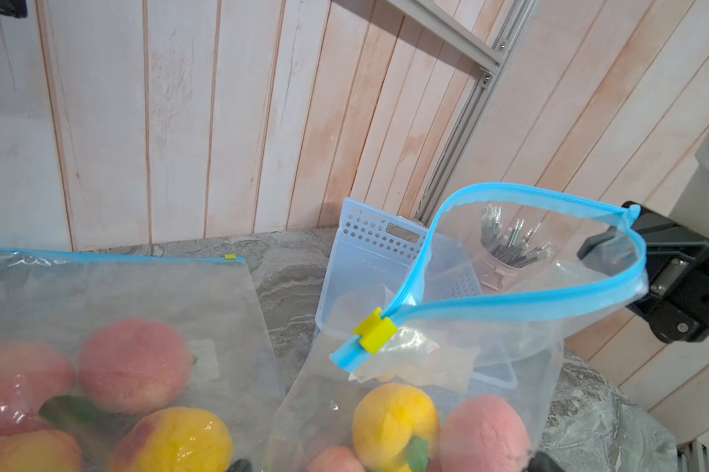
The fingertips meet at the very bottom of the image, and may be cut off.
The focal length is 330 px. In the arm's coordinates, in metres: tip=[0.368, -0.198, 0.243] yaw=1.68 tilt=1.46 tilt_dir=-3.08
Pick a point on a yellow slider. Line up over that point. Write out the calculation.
Yellow slider: at (374, 330)
Going straight down, the gripper lands: below the image
Gap right in the image ≈ -0.004 m
Gap up in the image ≈ 0.067 m
Image right, in the arm's axes = (cos(yaw), sin(yaw)) = (cos(1.68), sin(1.68)) = (-0.109, 0.994)
Image up, in the arm's axes = (-sin(yaw), cos(yaw)) = (-0.994, -0.109)
Move = gap right × image right + gap up × image up = -0.004 × (-0.109, 0.994) + 0.067 × (-0.994, -0.109) = (-0.066, -0.011) m
New position = tip + move = (0.368, -0.198) + (-0.066, -0.011) = (0.302, -0.209) m
Length of the move = √((-0.066)² + (-0.011)²) = 0.067 m
Lined up before the move (within 0.02 m)? 0.067 ≥ 0.02, so no
